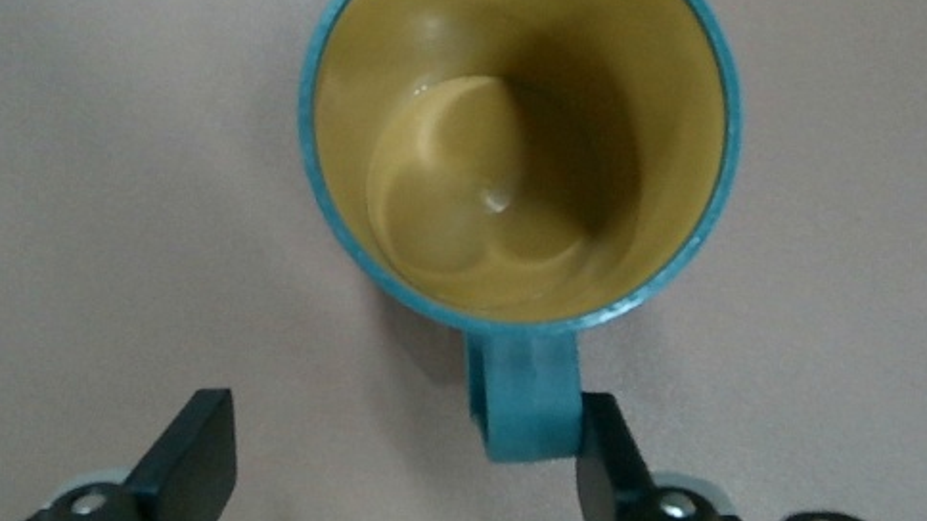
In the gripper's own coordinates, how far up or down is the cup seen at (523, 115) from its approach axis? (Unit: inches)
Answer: About 2.8 in up.
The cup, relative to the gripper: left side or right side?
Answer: The answer is right.
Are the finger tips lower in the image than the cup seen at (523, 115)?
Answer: Yes.
